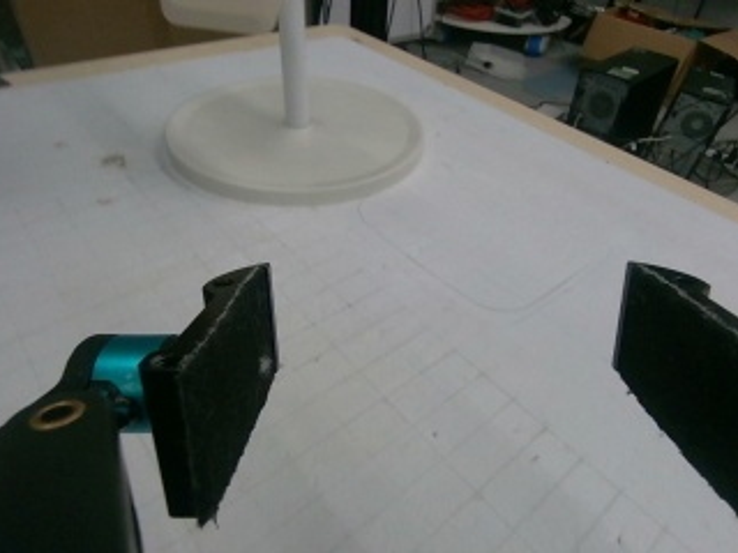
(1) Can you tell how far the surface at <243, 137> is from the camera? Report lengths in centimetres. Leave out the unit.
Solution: 40
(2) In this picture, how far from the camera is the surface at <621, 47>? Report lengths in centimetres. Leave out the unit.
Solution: 223
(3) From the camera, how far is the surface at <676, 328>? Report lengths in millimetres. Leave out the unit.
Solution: 82
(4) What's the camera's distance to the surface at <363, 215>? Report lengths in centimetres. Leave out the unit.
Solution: 34
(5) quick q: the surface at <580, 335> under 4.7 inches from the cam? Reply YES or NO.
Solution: NO
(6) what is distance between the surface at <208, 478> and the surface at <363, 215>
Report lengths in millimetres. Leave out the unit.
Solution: 281
